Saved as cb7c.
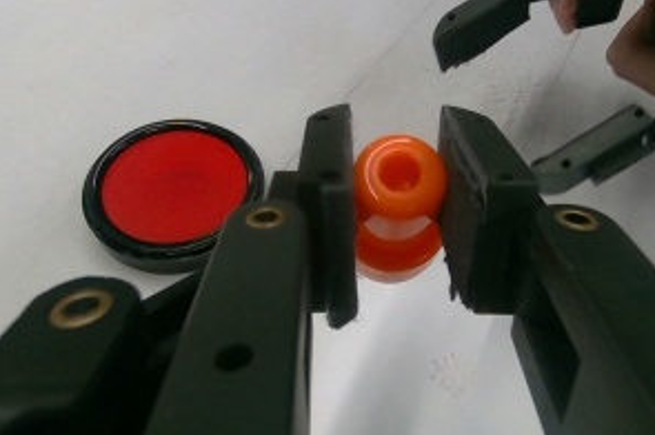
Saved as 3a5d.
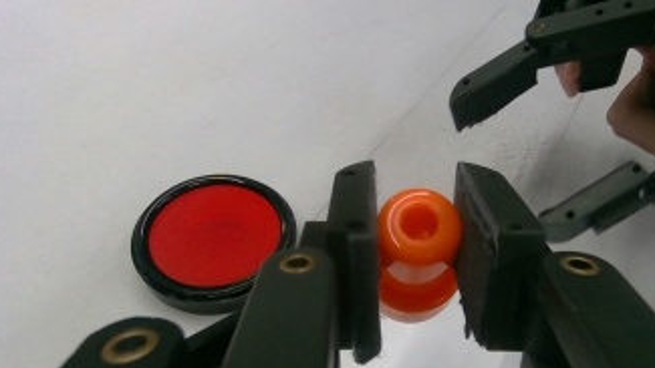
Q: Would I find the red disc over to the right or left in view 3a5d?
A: Left.
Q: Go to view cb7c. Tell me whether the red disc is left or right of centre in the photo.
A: Left.
